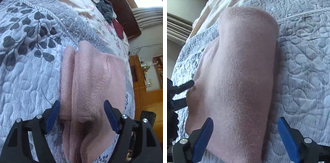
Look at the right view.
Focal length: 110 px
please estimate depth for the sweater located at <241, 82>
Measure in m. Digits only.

0.152

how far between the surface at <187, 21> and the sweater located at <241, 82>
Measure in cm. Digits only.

146.5

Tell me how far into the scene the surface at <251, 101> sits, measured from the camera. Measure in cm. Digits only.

15.0

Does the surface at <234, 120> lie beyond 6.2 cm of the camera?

Yep

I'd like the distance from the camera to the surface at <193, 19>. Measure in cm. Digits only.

118.3

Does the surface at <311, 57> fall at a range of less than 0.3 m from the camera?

Yep

